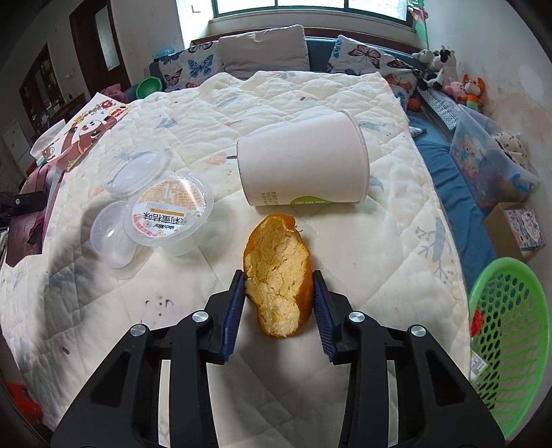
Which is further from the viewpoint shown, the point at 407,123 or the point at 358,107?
the point at 358,107

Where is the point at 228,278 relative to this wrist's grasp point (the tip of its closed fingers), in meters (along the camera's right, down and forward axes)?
(-0.034, 0.002, 0.009)

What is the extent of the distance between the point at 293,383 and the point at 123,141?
0.425 m

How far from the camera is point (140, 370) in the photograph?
4.4 cm

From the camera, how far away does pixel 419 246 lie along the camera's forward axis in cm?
14.0

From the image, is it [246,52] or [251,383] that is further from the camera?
[246,52]

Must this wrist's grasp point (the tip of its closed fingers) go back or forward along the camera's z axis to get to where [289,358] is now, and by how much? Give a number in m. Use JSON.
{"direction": "back", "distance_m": 0.024}

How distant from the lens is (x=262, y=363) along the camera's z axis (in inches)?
4.11

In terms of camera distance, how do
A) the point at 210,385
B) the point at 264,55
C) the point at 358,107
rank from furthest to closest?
the point at 264,55 → the point at 358,107 → the point at 210,385

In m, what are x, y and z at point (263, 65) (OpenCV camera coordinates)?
(-0.089, -1.018, 1.109)

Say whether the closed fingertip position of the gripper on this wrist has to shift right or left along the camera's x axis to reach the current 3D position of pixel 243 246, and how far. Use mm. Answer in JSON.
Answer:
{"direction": "left", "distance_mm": 25}

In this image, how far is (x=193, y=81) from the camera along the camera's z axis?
1207 mm

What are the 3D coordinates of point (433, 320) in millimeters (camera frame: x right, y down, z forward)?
(108, 68, 105)

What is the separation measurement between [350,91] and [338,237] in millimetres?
311

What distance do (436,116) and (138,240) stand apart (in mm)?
1383

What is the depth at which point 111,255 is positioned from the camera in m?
0.146

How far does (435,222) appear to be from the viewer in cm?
15.1

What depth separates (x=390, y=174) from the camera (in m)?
0.190

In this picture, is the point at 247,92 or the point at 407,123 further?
the point at 247,92

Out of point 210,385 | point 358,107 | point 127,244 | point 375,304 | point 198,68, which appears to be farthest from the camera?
point 198,68

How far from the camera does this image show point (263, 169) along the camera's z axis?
134 millimetres

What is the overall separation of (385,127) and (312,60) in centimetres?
128.3

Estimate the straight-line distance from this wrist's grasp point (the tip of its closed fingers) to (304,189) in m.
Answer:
0.061

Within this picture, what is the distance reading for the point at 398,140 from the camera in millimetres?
230

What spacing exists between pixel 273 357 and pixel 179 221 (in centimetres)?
10.5

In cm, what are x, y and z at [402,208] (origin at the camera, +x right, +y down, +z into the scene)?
(10.9, -1.2, 16.3)

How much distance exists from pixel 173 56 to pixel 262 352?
6.127 ft
